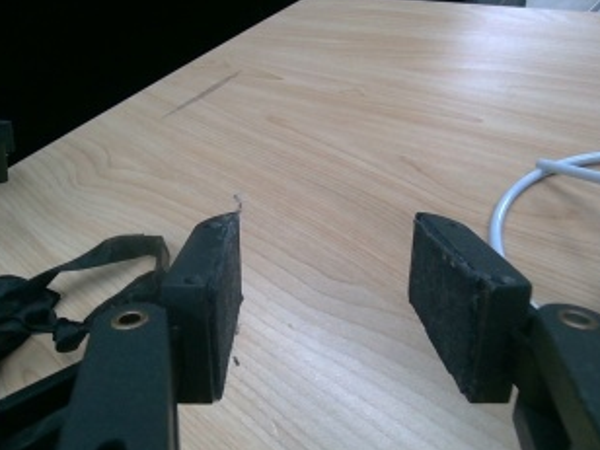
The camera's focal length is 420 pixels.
(1) Measure how far the spot at pixel (445, 172) and the spot at pixel (203, 279) are from each other.
A. 430 mm
B. 203 mm
C. 1926 mm
D. 910 mm
Solution: B
(2) What is the distance between the camera and the spot at pixel (599, 41)?
A. 315 mm
B. 669 mm
Solution: A
(3) Give me the depth of the spot at pixel (203, 279).
A. 73 mm
B. 109 mm
Solution: A
(4) What's the depth to the spot at pixel (388, 36)?
A. 237 mm
B. 642 mm
C. 144 mm
D. 390 mm
Solution: D
(5) Estimate the real-world distance between the spot at pixel (599, 41) and the spot at pixel (258, 164).
A. 658 mm
B. 172 mm
C. 269 mm
D. 421 mm
Solution: C
